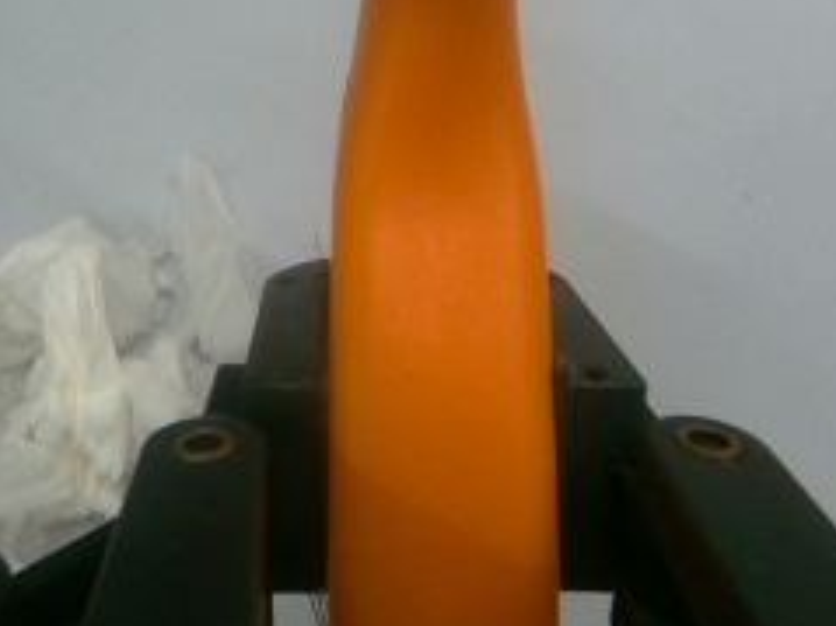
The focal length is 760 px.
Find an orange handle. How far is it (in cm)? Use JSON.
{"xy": [442, 519], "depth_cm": 7.2}
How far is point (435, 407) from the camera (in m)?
0.07
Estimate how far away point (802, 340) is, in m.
0.18
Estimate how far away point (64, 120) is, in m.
0.25
